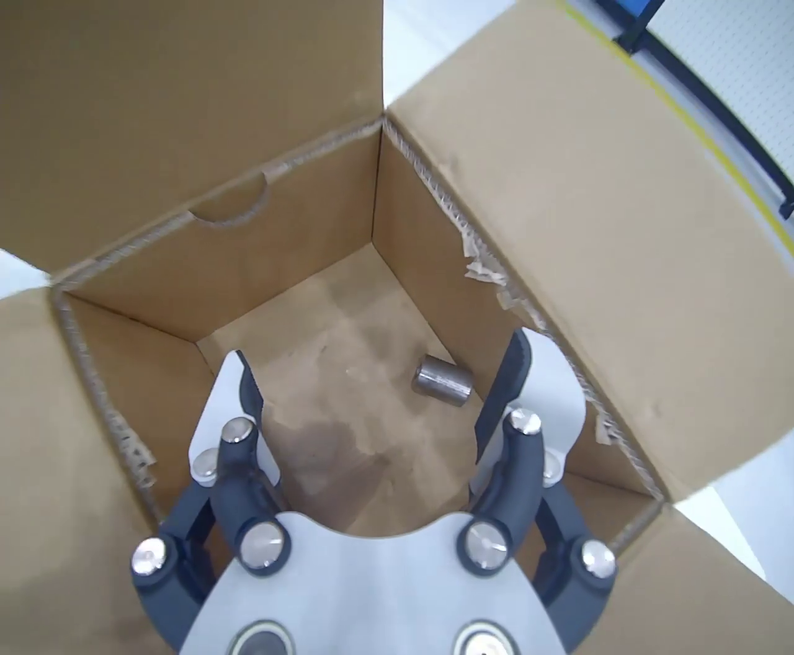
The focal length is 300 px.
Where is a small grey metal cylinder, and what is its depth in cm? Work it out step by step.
Pixel: (442, 380)
Edges: (415, 371), (473, 391)
Size in the image = sqrt((473 - 415)^2 + (391 - 371)^2) = 61 px
Real size ≈ 5.8 cm
Distance from the camera = focal length * real size / size in the image = 300 * 5.8 / 61 = 28.5 cm
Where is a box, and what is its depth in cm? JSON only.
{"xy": [279, 261], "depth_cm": 27.5}
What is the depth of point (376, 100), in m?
0.183
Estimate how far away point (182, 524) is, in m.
0.082
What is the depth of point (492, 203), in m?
0.181
